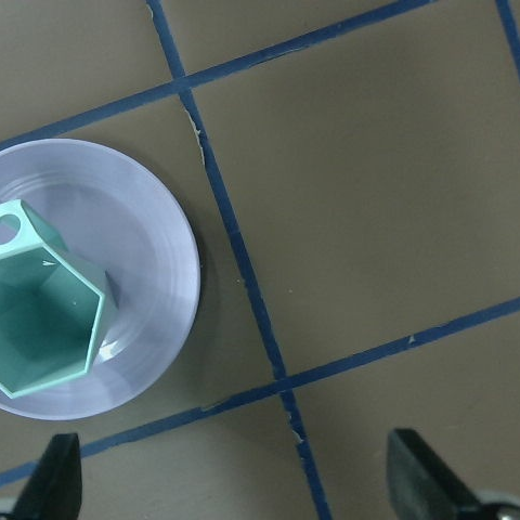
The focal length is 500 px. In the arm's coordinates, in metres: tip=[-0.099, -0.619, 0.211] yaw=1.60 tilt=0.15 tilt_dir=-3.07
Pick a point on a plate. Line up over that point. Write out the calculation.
Plate: pixel (117, 217)
Where the gripper would land: (212, 347)
Offset right in the picture ≈ -0.069 m
Offset up in the picture ≈ 0.099 m
Picture right, in the arm's axes = (cos(yaw), sin(yaw)) = (cos(1.60), sin(1.60)) = (-0.029, 1.000)
Picture up, in the arm's axes = (-sin(yaw), cos(yaw)) = (-1.000, -0.029)
Move = offset right × picture right + offset up × picture up = -0.069 × (-0.029, 1.000) + 0.099 × (-1.000, -0.029) = (-0.097, -0.072) m
Target = tip + move = (-0.099, -0.619) + (-0.097, -0.072) = (-0.196, -0.691) m
Distance to move = √((-0.097)² + (-0.072)²) = 0.121 m
Lined up before moving (within 0.02 m)? 0.121 ≥ 0.02, so no
